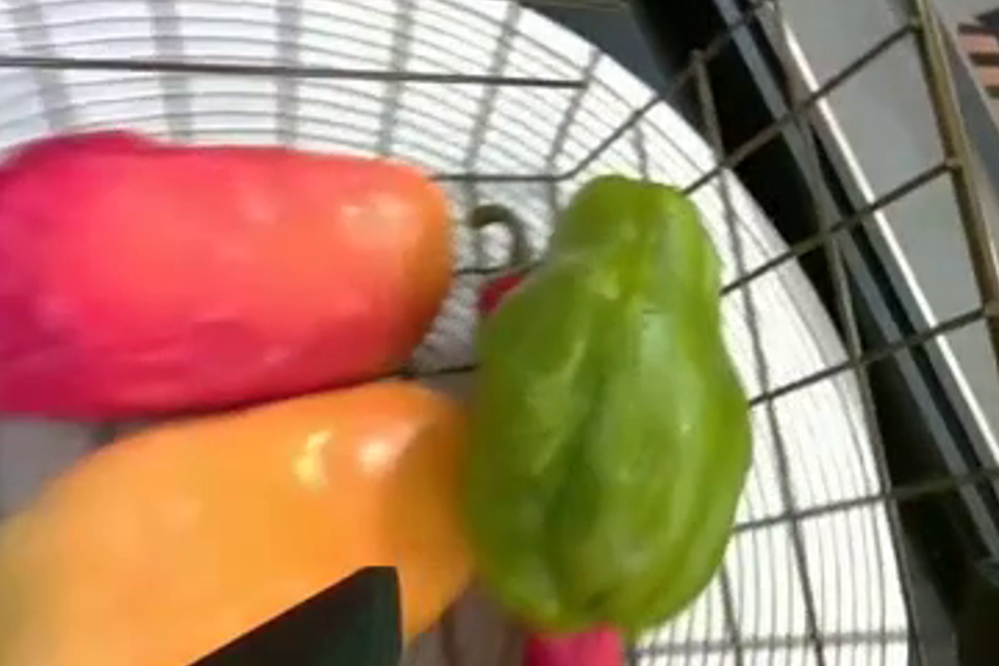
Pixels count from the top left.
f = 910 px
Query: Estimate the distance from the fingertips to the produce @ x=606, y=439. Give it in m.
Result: 0.065 m
